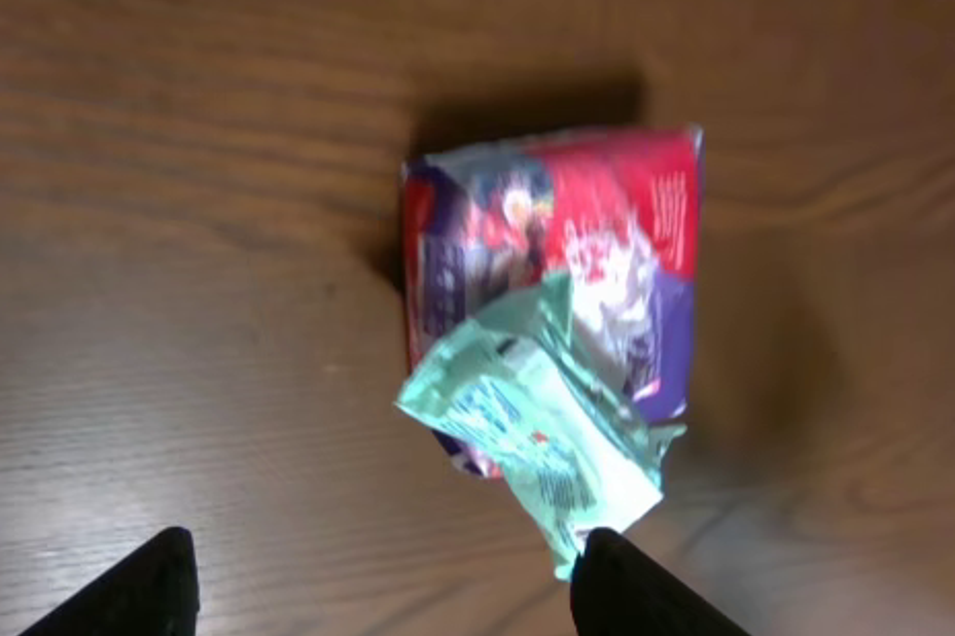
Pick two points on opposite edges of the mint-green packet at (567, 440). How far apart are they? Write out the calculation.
True size ≈ 9.8 cm
Opposite edges: (466, 320), (634, 520)
Apparent size = √((634 - 466)² + (520 - 320)²) = 261 px
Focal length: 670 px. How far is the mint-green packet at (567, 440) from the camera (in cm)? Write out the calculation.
Depth = focal length × true size / apparent size = 670 × 9.8 / 261 = 25.2 cm
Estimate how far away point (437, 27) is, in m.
0.28
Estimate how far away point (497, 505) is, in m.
0.36
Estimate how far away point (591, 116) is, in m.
0.33
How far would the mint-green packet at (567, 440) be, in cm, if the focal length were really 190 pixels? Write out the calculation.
Depth = focal length × true size / apparent size = 190 × 9.8 / 261 = 7.1 cm
